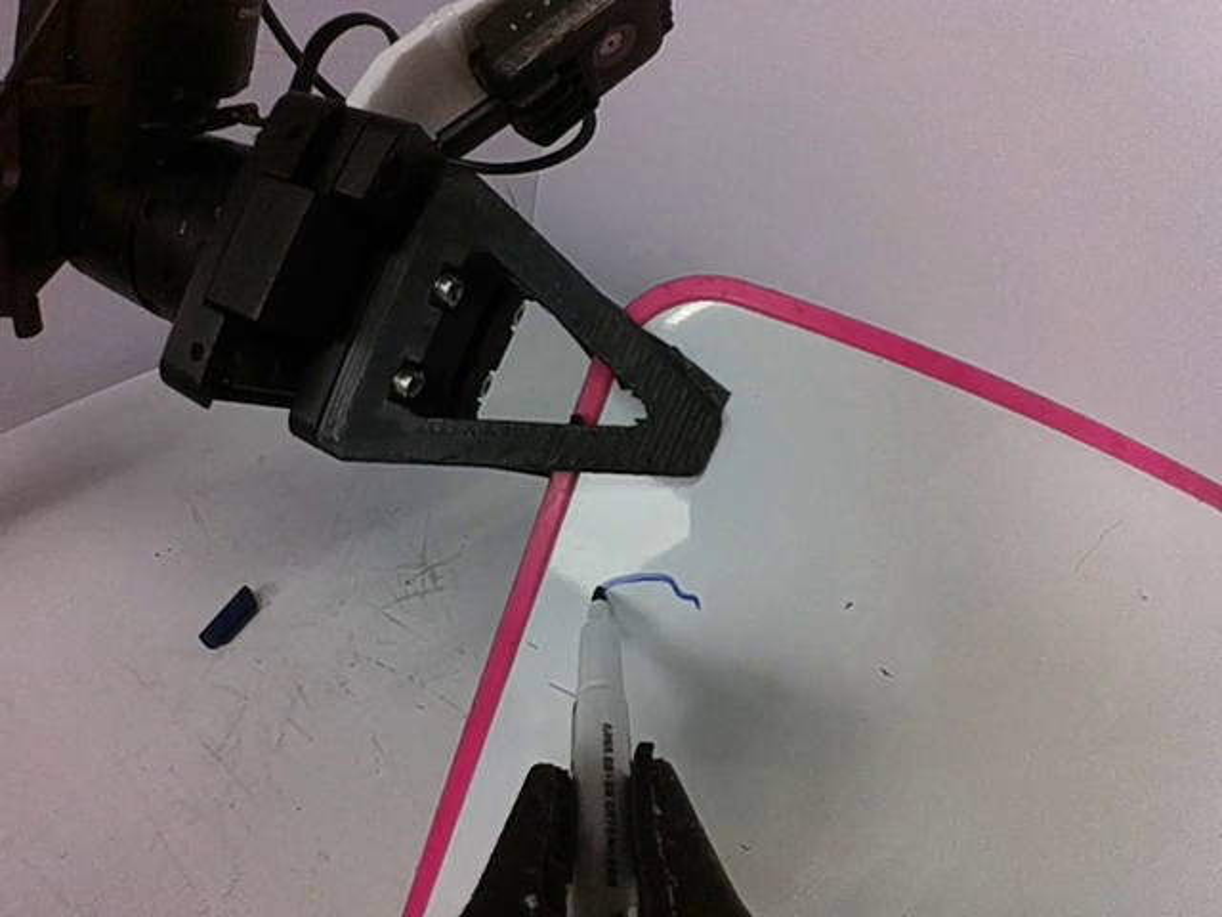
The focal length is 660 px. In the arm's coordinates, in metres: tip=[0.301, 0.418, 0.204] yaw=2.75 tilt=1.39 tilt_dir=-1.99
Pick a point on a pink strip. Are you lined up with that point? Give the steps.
Pink strip: at (816, 319)
Where the gripper would land if lowered vertically: (611, 789)
Gap right in the image ≈ 0.039 m
Gap up in the image ≈ 0.081 m
Image right, in the arm's axes = (cos(yaw), sin(yaw)) = (cos(2.75), sin(2.75)) = (-0.924, 0.382)
Image up, in the arm's axes = (-sin(yaw), cos(yaw)) = (-0.382, -0.924)
Move = gap right × image right + gap up × image up = 0.039 × (-0.924, 0.382) + 0.081 × (-0.382, -0.924) = (-0.067, -0.060) m
New position = tip + move = (0.301, 0.418) + (-0.067, -0.060) = (0.234, 0.358) m
Length of the move = √((-0.067)² + (-0.060)²) = 0.090 m
Lined up (within 0.02 m)? 0.090 ≥ 0.02, so no
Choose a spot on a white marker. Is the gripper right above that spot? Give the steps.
White marker: at (604, 877)
Where the gripper would land if lowered vertically: (611, 789)
Gap right in the image ≈ -0.003 m
Gap up in the image ≈ -0.019 m
Image right, in the arm's axes = (cos(yaw), sin(yaw)) = (cos(2.75), sin(2.75)) = (-0.924, 0.382)
Image up, in the arm's axes = (-sin(yaw), cos(yaw)) = (-0.382, -0.924)
Move = gap right × image right + gap up × image up = -0.003 × (-0.924, 0.382) + (-0.019) × (-0.382, -0.924) = (0.010, 0.016) m
New position = tip + move = (0.301, 0.418) + (0.010, 0.016) = (0.311, 0.434) m
Length of the move = √(0.010² + 0.016²) = 0.019 m
Lined up (within 0.02 m)? 0.019 < 0.02, so yes
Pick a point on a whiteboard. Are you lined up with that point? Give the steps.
Whiteboard: at (936, 698)
Where the gripper would land if lowered vertically: (611, 789)
Gap right in the image ≈ 0.078 m
Gap up in the image ≈ 0.027 m
Image right, in the arm's axes = (cos(yaw), sin(yaw)) = (cos(2.75), sin(2.75)) = (-0.924, 0.382)
Image up, in the arm's axes = (-sin(yaw), cos(yaw)) = (-0.382, -0.924)
Move = gap right × image right + gap up × image up = 0.078 × (-0.924, 0.382) + 0.027 × (-0.382, -0.924) = (-0.082, 0.005) m
New position = tip + move = (0.301, 0.418) + (-0.082, 0.005) = (0.219, 0.423) m
Length of the move = √((-0.082)² + 0.005²) = 0.082 m
Lined up (within 0.02 m)? 0.082 ≥ 0.02, so no
